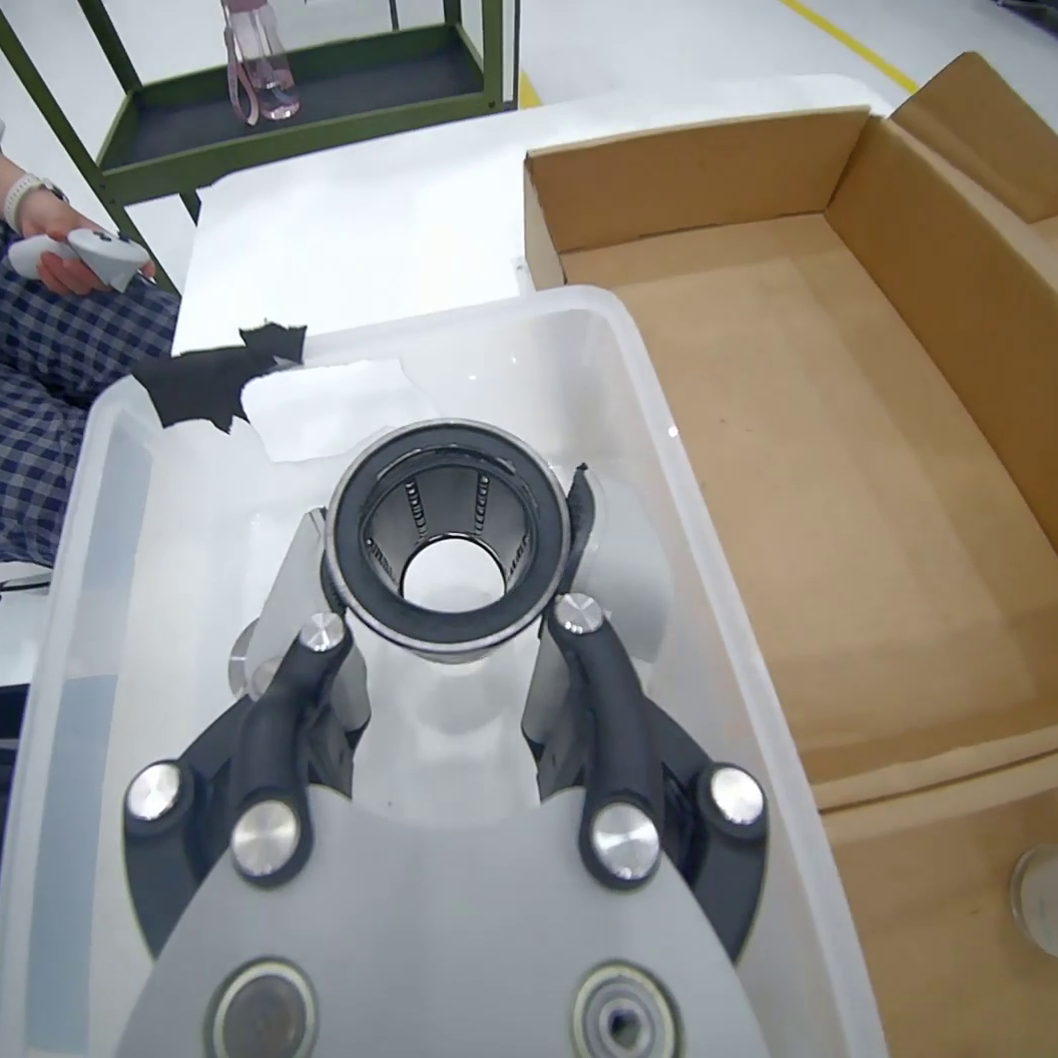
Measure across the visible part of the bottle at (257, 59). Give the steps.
Physical span ≈ 9.7 cm
Edges: (229, 63), (286, 55)
Apparent span = sqrt((286 - 229)^2 + (63 - 55)^2) = 58 px
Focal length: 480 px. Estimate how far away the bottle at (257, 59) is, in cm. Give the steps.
Distance from the camera = focal length * physical span / apparent span = 480 * 9.7 / 58 = 80.3 cm
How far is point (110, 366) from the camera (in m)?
0.472
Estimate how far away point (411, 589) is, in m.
0.231
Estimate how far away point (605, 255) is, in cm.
30.8
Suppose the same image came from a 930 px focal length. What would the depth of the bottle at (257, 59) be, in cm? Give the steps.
Distance from the camera = focal length * physical span / apparent span = 930 * 9.7 / 58 = 155.5 cm
